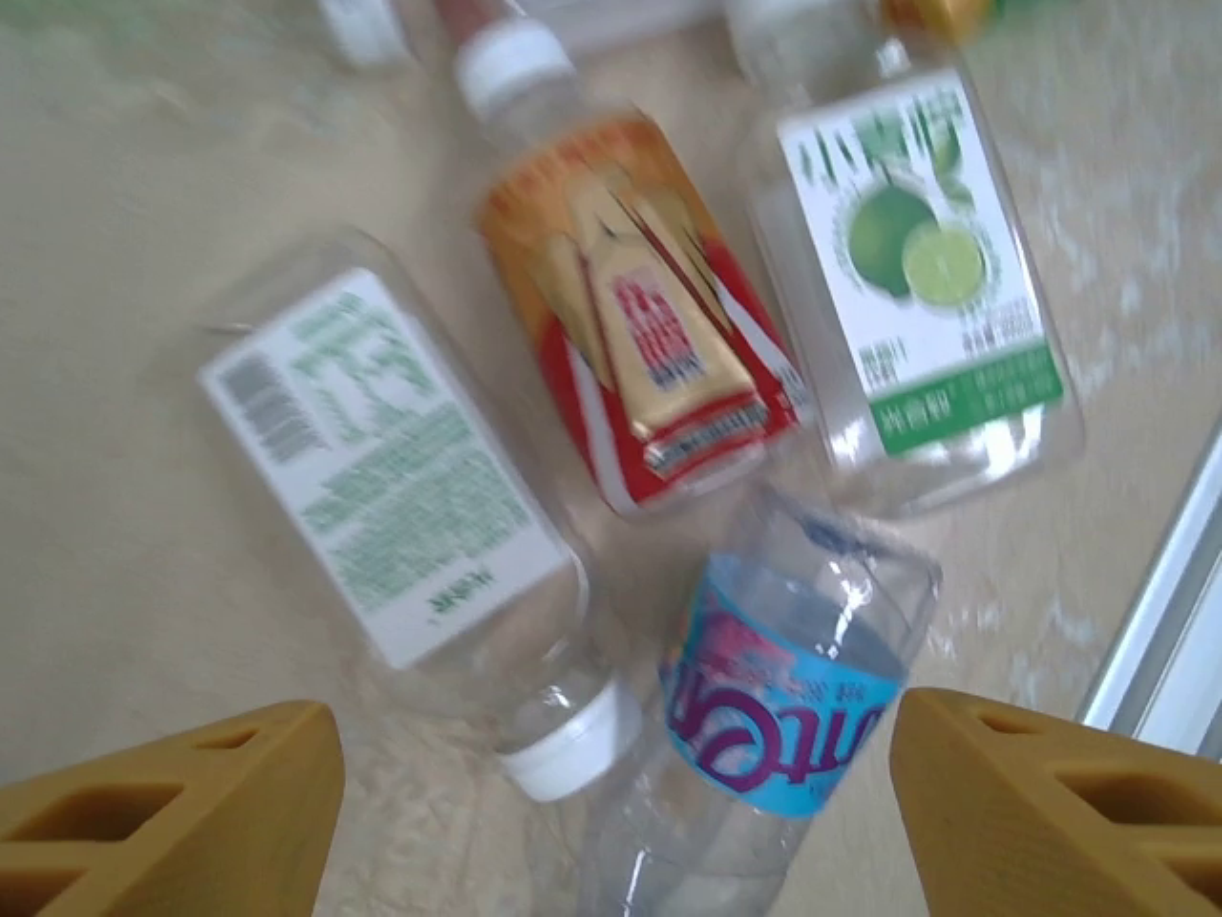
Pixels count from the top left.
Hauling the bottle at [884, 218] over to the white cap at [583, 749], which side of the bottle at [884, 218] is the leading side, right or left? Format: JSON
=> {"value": "left"}
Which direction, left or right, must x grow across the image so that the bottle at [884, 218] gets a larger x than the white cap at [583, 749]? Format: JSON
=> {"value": "right"}
